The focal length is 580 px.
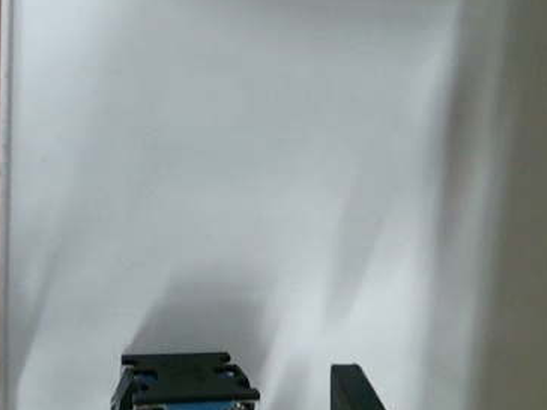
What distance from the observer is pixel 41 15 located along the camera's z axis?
138mm

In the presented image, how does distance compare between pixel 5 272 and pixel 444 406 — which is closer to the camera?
pixel 5 272

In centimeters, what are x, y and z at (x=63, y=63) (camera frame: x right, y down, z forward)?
(-5.4, -3.6, 14.3)

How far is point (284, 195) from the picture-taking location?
173 mm

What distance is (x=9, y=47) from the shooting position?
13.7cm

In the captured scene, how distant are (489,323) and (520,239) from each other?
3.0 centimetres

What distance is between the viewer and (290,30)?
16.4cm

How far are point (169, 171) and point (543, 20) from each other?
128 millimetres

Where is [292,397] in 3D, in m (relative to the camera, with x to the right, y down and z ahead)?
(0.005, 0.060, 0.188)

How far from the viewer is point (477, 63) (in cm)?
18.8

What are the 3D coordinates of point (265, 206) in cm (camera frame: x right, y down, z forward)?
(-0.3, 0.0, 17.2)

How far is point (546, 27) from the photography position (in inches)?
7.56

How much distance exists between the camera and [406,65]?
7.05 inches

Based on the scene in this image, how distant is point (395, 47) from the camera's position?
177 mm

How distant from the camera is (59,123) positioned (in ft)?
0.478

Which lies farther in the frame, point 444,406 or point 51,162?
point 444,406

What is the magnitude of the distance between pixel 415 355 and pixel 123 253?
0.339 ft

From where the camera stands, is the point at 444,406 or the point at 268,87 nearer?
the point at 268,87

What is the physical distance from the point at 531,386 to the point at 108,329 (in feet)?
0.491

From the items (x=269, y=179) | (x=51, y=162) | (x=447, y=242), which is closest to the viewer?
(x=51, y=162)

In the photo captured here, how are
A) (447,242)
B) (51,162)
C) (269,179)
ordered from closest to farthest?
(51,162), (269,179), (447,242)

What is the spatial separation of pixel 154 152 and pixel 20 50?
44mm

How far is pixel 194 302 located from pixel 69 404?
0.045 metres
